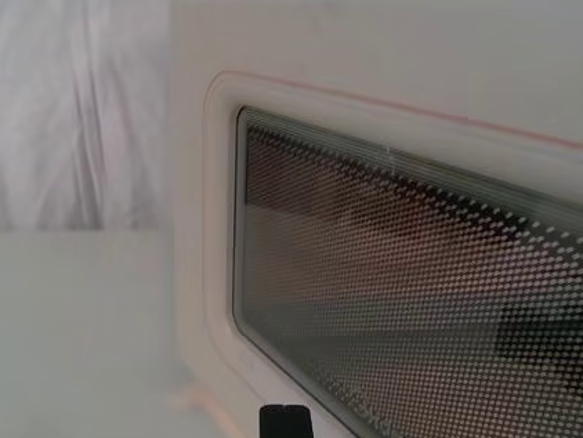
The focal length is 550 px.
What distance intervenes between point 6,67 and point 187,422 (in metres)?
0.477

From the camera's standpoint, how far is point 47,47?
60.6 centimetres

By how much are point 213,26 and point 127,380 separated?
0.828ft

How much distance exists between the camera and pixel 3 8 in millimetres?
586

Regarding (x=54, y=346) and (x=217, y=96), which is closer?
(x=217, y=96)

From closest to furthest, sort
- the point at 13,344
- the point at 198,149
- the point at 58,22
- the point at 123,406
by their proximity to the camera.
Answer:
the point at 198,149 → the point at 123,406 → the point at 13,344 → the point at 58,22

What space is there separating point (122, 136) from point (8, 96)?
13.6 cm

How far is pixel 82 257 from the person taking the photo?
55.7 centimetres

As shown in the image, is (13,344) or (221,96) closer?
(221,96)

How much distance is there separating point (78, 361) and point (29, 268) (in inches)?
6.88

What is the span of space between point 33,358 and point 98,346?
48mm

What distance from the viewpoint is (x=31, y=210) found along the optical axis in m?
0.662

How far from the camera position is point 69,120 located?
2.089ft

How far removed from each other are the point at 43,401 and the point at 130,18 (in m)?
0.435

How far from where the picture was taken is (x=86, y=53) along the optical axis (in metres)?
0.616

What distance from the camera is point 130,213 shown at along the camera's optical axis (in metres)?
0.688

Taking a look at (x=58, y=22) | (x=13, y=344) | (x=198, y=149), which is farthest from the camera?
(x=58, y=22)

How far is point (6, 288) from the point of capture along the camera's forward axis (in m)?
0.491

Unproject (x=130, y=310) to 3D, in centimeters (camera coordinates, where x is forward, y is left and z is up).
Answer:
(46.6, 14.0, -7.9)

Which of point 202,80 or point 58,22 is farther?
point 58,22

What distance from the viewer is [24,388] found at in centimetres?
36.7

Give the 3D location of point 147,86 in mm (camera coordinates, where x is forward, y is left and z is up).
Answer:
(640, 172, 157)

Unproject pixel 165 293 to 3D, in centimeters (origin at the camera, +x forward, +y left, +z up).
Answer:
(49.7, 11.7, -6.9)
